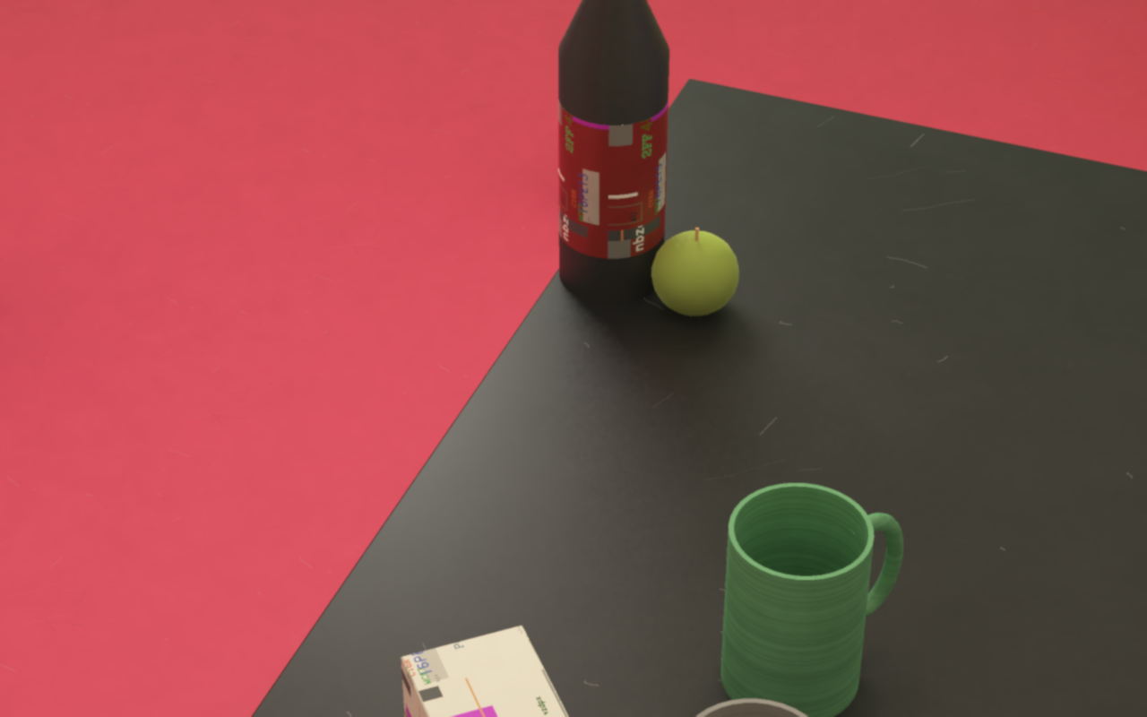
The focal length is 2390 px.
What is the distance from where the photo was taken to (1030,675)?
1.416 meters

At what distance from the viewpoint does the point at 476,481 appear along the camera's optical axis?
1.554m

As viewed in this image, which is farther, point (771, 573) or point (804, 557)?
point (804, 557)

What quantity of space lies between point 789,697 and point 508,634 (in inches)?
7.80

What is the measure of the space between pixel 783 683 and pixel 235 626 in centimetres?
134.6

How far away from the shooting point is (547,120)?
3429mm

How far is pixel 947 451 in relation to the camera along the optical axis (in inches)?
62.14

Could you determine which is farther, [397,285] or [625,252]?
[397,285]

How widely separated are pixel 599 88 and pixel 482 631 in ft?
1.263

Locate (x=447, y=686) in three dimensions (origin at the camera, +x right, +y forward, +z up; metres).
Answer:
(-0.065, 1.230, -0.168)

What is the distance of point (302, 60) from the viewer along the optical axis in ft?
11.684

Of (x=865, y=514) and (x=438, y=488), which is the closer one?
(x=865, y=514)

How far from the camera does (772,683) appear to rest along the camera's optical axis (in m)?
1.366

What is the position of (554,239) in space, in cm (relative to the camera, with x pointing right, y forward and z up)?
(-2.6, 319.4, 15.9)

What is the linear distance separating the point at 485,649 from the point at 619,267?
19.44 inches

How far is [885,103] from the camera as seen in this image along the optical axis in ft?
11.369

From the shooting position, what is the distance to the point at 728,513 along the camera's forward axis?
1529 mm

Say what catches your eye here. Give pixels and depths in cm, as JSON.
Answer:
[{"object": "mug", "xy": [801, 616], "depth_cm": 133.0}]
